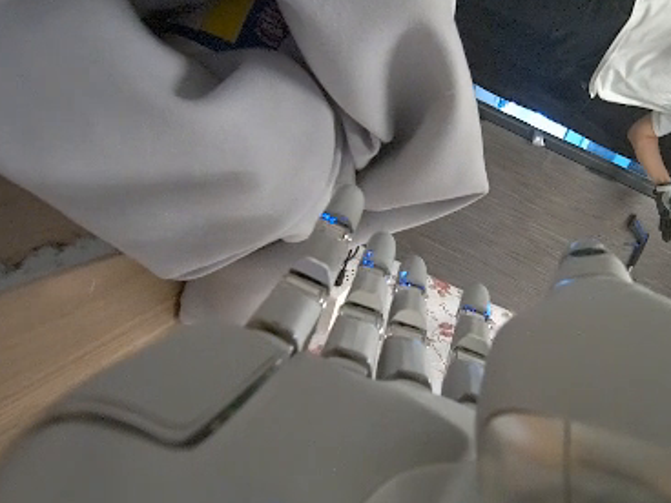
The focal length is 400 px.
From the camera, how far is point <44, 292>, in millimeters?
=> It's about 262 millimeters away.
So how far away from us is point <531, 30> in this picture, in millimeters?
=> The depth is 1260 millimeters.
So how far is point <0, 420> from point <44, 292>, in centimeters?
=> ~7.1 centimeters
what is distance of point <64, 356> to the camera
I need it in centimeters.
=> The camera is 29.0 centimeters from point <64, 356>.
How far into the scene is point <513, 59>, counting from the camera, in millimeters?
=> Looks like 1350 millimeters.
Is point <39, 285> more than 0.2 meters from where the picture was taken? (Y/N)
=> Y.
